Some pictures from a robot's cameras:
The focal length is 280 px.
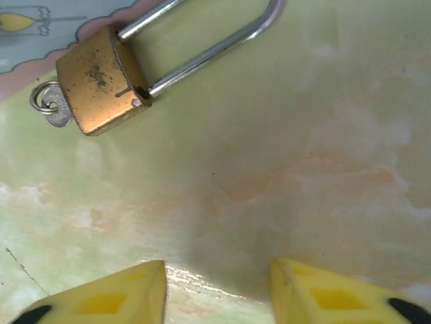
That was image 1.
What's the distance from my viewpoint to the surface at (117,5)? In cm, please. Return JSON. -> {"answer_cm": 8.9}
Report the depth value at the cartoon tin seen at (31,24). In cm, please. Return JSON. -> {"answer_cm": 8.4}
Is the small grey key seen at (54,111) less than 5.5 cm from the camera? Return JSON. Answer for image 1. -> {"answer": false}
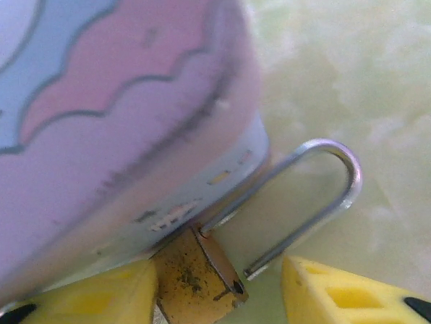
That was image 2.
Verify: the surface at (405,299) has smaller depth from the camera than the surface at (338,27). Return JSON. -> {"answer": true}
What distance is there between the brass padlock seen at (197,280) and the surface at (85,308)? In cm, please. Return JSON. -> {"answer_cm": 3.3}
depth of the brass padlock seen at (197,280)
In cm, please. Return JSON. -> {"answer_cm": 9.0}
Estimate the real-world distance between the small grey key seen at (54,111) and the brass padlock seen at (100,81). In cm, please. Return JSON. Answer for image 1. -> {"answer_cm": 3.7}
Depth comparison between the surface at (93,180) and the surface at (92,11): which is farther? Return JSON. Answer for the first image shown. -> {"answer": "surface at (93,180)"}
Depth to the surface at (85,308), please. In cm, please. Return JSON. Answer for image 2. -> {"answer_cm": 7.2}
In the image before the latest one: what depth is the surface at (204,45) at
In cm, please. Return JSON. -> {"answer_cm": 9.4}
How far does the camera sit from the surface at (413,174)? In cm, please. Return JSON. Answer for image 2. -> {"answer_cm": 9.0}
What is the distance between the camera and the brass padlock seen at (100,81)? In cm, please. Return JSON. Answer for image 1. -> {"answer_cm": 9.3}
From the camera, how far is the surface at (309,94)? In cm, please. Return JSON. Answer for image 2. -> {"answer_cm": 10.2}
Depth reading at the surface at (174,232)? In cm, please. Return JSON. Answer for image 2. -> {"answer_cm": 9.9}
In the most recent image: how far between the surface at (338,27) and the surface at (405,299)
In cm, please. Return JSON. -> {"answer_cm": 9.0}
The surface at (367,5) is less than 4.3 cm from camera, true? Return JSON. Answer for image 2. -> {"answer": false}
